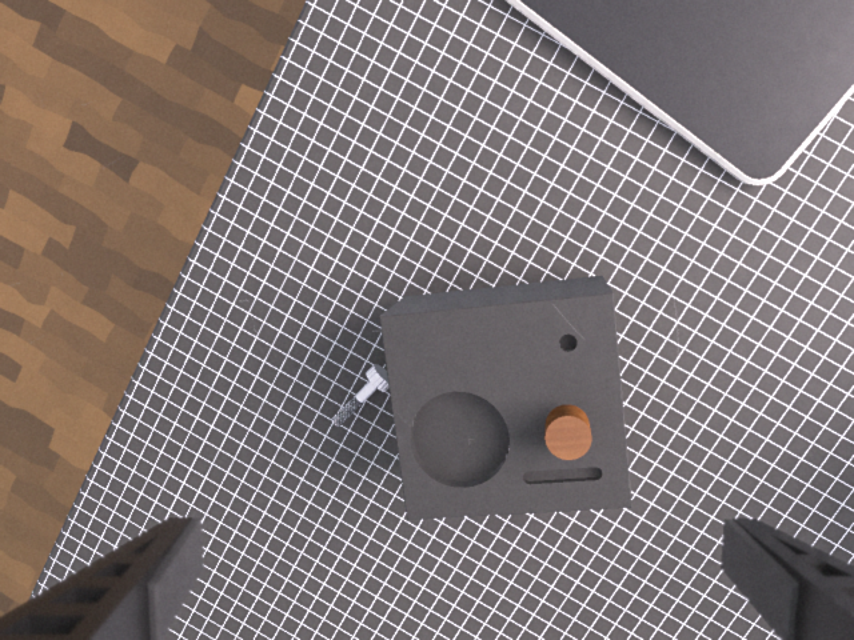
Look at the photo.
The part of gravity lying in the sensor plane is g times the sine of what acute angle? 13 deg
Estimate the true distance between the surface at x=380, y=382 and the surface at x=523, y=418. 7 centimetres
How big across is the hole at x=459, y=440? 4 centimetres
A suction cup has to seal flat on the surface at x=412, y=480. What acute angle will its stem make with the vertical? 0 deg
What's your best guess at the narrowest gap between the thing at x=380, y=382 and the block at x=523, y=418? 1 centimetre
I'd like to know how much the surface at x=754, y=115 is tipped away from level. 0 deg
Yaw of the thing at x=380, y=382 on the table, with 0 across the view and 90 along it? 46 deg
